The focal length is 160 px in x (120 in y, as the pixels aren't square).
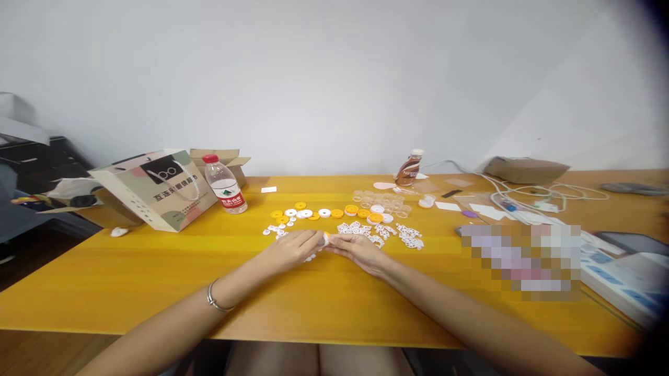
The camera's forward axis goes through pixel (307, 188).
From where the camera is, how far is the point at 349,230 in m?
0.400

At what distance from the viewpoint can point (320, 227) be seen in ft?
1.383

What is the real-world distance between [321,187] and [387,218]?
257mm

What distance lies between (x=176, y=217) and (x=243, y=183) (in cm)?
26.2

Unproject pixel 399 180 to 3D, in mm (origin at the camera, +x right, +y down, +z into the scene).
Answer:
(334, -38, 595)

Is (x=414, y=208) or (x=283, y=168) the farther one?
(x=283, y=168)

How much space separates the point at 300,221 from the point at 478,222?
0.456 m

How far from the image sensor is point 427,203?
470 millimetres

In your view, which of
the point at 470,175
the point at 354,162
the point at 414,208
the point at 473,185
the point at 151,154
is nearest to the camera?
the point at 151,154

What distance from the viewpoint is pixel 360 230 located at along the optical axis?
39.7 cm

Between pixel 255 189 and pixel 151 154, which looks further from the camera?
pixel 255 189

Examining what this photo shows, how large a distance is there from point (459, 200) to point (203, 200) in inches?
30.54

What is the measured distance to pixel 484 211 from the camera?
455mm

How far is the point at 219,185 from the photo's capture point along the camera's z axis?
1.375 feet

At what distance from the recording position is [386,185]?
1.914 feet

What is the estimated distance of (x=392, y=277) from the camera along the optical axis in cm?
25.4

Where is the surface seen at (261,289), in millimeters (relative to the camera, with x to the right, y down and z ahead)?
(-78, 231, 285)

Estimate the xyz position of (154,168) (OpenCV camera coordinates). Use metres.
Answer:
(-0.329, -0.058, 0.355)

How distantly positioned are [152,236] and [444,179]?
960 millimetres

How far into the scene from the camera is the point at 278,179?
66.9 cm

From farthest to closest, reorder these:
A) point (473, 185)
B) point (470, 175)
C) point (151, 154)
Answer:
point (470, 175) → point (473, 185) → point (151, 154)

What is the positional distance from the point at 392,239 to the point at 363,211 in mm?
117

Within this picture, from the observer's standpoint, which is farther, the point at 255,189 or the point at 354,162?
the point at 354,162
